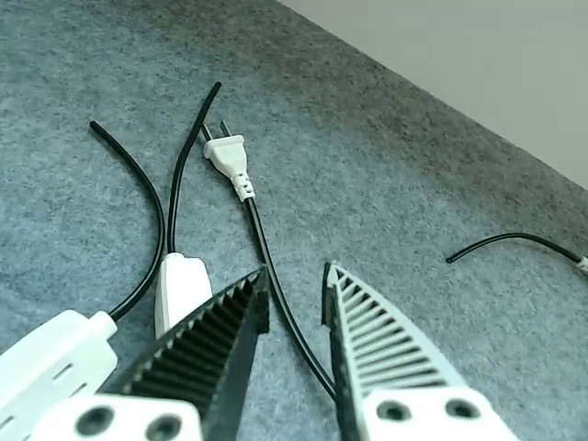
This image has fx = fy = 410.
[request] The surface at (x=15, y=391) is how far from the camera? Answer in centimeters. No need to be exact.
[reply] 14 cm
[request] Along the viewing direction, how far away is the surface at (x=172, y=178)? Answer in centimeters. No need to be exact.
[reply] 23 cm
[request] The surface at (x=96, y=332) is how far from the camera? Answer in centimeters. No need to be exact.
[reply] 16 cm
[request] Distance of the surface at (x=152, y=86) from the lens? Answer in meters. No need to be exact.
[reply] 0.25 m
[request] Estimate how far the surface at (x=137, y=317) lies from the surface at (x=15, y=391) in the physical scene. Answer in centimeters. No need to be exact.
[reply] 6 cm
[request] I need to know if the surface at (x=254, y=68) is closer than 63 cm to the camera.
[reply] yes
